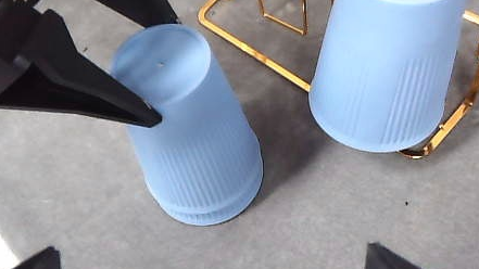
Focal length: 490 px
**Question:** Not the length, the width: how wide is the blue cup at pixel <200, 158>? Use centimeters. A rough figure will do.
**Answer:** 7

